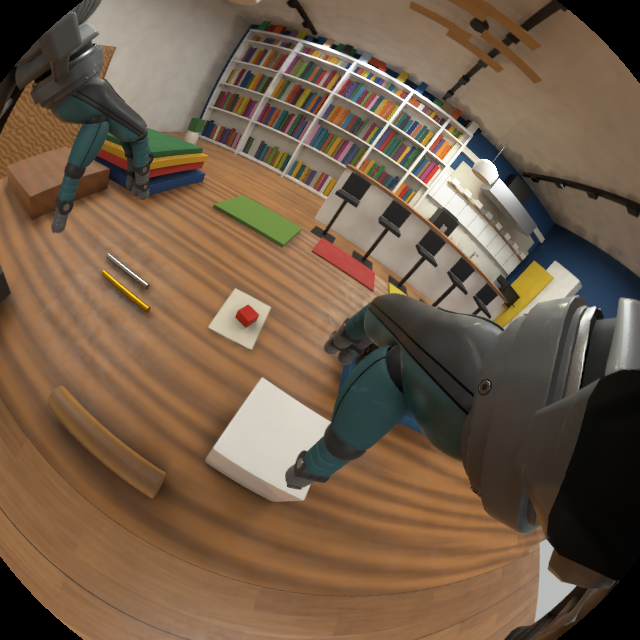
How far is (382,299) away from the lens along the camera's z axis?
0.406 feet

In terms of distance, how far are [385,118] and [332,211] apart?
2505 millimetres

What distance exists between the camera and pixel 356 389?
0.295ft

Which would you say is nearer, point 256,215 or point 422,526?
point 422,526

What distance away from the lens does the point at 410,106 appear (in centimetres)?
302.0

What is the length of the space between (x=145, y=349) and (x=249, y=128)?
5.615 meters

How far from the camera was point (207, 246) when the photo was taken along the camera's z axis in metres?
0.539

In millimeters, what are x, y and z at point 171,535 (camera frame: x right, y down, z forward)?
(-178, 258, 163)

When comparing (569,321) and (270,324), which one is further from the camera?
(270,324)

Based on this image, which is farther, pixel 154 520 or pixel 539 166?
pixel 539 166

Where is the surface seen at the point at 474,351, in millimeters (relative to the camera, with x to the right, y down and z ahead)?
(42, 9, 56)

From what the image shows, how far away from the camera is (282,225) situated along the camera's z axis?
0.795 meters

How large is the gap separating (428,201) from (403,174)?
2.742ft

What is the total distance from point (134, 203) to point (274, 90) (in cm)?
531.0

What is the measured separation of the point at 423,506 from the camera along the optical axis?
35.5cm

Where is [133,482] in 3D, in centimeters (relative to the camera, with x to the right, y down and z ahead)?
(-20.7, 18.0, 16.4)

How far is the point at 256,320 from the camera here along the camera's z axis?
457mm

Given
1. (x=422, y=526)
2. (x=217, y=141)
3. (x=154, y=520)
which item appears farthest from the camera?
(x=217, y=141)

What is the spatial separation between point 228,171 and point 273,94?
7.671ft

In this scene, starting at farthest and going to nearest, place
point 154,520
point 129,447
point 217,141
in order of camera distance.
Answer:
point 217,141
point 129,447
point 154,520

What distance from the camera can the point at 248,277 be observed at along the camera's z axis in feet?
1.788

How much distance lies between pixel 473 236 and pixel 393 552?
592.4 cm

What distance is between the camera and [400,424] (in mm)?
483
